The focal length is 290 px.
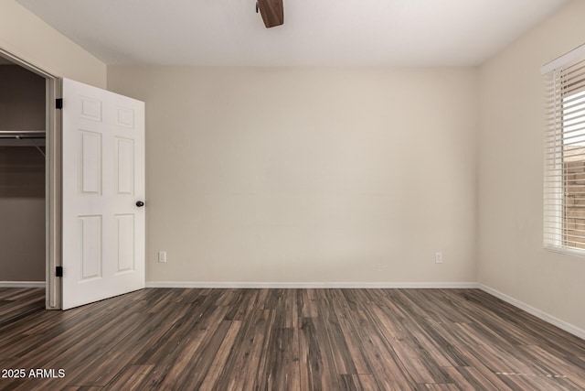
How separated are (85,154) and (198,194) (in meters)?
1.20

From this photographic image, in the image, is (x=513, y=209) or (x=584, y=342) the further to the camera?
(x=513, y=209)

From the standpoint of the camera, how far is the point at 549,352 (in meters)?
2.05

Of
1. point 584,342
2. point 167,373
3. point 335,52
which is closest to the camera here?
point 167,373

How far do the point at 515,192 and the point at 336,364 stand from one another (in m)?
2.52

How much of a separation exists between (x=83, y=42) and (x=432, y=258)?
4.60m

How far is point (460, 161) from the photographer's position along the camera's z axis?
3537 mm

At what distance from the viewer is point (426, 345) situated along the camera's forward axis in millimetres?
2125

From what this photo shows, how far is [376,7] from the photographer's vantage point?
8.02ft

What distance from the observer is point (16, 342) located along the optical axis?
2.18 metres

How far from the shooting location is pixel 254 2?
2422 mm

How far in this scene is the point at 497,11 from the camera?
248 cm

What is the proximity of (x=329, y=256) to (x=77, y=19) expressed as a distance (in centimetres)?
348

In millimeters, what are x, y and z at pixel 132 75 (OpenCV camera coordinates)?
(-1948, -1463, 3566)

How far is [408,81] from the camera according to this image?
3553mm

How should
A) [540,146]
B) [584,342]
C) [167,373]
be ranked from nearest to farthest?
[167,373] → [584,342] → [540,146]

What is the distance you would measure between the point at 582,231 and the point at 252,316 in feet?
9.20

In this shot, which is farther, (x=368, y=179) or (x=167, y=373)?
(x=368, y=179)

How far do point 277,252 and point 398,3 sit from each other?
275 cm

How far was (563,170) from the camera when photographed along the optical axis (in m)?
2.51

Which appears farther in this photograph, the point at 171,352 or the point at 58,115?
the point at 58,115

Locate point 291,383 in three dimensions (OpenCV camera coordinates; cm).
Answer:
(-1, 108, 169)

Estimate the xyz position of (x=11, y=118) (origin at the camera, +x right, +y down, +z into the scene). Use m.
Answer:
(-3.30, -0.90, 3.43)
